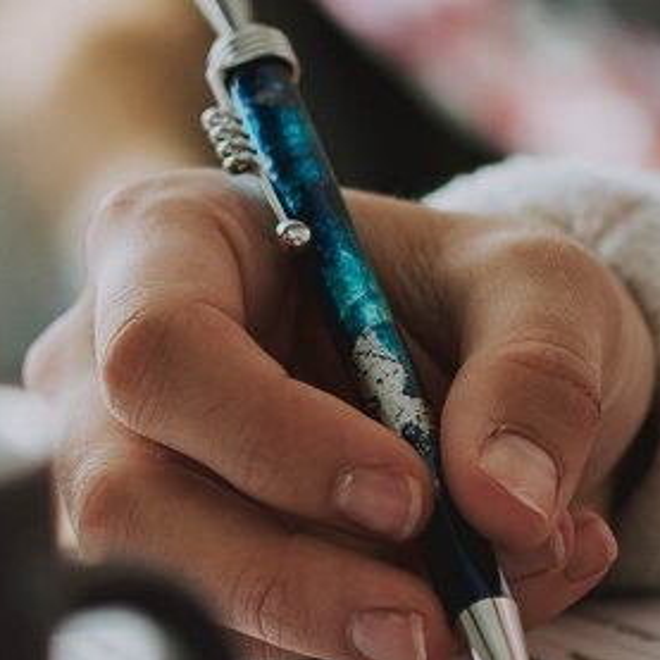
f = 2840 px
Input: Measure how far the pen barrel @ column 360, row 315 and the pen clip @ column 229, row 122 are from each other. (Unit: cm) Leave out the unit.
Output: 4
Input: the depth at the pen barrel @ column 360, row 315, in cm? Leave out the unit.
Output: 40
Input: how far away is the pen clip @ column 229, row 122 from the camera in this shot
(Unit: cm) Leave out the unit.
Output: 42
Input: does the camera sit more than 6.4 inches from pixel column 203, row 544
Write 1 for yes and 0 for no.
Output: 1
